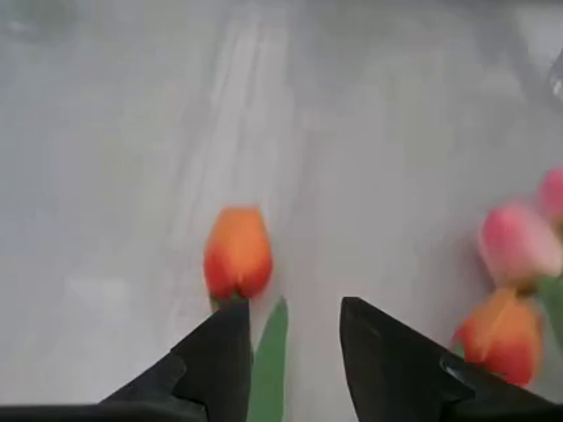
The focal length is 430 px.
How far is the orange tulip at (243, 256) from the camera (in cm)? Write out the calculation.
Real span ≈ 3.2 cm
Edge pixels: (204, 256), (272, 256)
Apparent span = 272 - 204 = 68 px
Depth = focal length · real span / apparent span = 430 · 3.2 / 68 = 20.2 cm
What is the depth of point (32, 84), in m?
0.305
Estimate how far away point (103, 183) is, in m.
0.259
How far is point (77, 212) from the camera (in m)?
0.248
